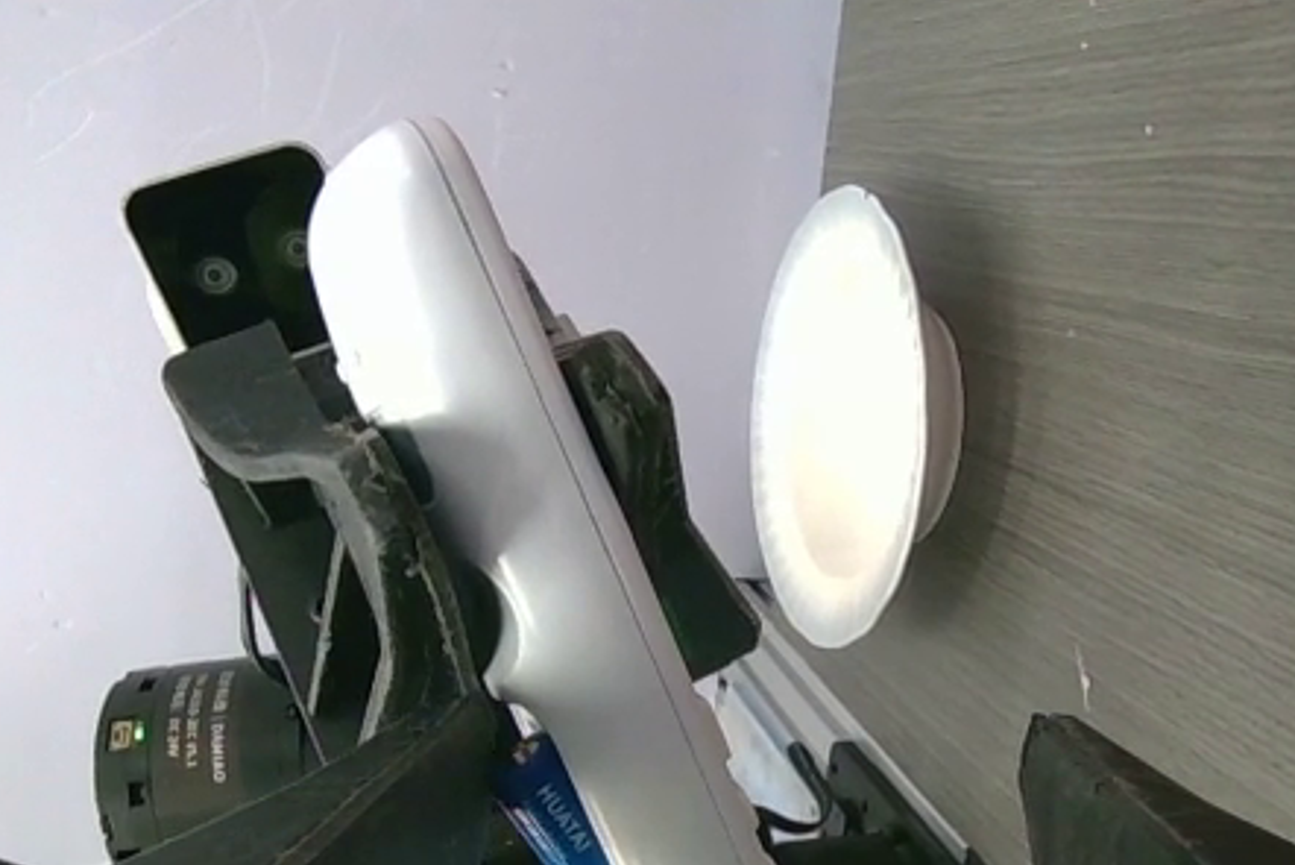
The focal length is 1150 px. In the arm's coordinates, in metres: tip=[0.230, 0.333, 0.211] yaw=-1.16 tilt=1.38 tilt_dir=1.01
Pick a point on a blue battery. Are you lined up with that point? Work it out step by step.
Blue battery: pixel (534, 793)
Where the gripper would land if it went straight down: (756, 726)
Error right in the picture ≈ -0.006 m
Error up in the picture ≈ -0.008 m
Picture right, in the arm's axes = (cos(yaw), sin(yaw)) = (cos(-1.16), sin(-1.16)) = (0.399, -0.917)
Picture up, in the arm's axes = (-sin(yaw), cos(yaw)) = (0.917, 0.399)
Move = error right * picture right + error up * picture up = -0.006 * (0.399, -0.917) + (-0.008) * (0.917, 0.399) = (-0.010, 0.002) m
Goal = tip + move = (0.230, 0.333) + (-0.010, 0.002) = (0.220, 0.335) m
Distance to move = sqrt((-0.010)^2 + 0.002^2) = 0.010 m
Lined up (within 0.02 m)? 0.010 < 0.02, so yes
